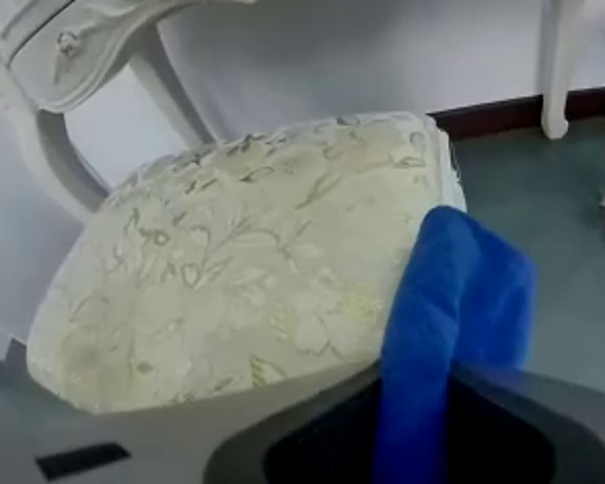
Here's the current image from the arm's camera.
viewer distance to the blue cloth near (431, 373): 0.093 meters
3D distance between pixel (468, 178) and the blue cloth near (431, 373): 0.721 meters
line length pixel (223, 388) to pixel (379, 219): 0.106 meters
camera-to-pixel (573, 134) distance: 0.596 meters
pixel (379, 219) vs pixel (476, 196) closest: pixel (379, 219)
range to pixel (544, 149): 0.619 meters
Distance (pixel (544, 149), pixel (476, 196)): 0.256 meters
